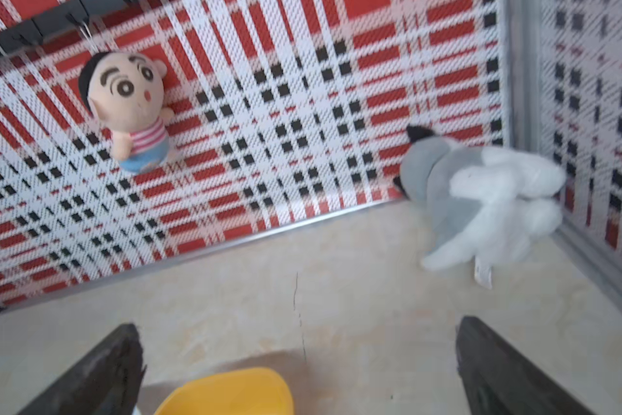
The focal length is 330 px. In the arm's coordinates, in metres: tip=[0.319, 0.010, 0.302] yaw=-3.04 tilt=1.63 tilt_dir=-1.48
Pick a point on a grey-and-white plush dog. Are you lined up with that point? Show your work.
Grey-and-white plush dog: at (482, 197)
Where the gripper would land, going straight down: below the picture
Error right in the picture: about 0.179 m
Error up in the picture: about 0.281 m
Picture right, in the arm's axes = (cos(yaw), sin(yaw)) = (cos(-3.04), sin(-3.04)) = (-0.995, -0.101)
Picture up, in the arm's axes = (-sin(yaw), cos(yaw)) = (0.101, -0.995)
Move = error right * picture right + error up * picture up = 0.179 * (-0.995, -0.101) + 0.281 * (0.101, -0.995) = (-0.150, -0.298) m
Target = tip + move = (0.319, 0.010) + (-0.150, -0.298) = (0.169, -0.288) m
Length of the move = sqrt((-0.150)^2 + (-0.298)^2) = 0.334 m
Lined up (within 0.02 m)? 0.334 >= 0.02, so no
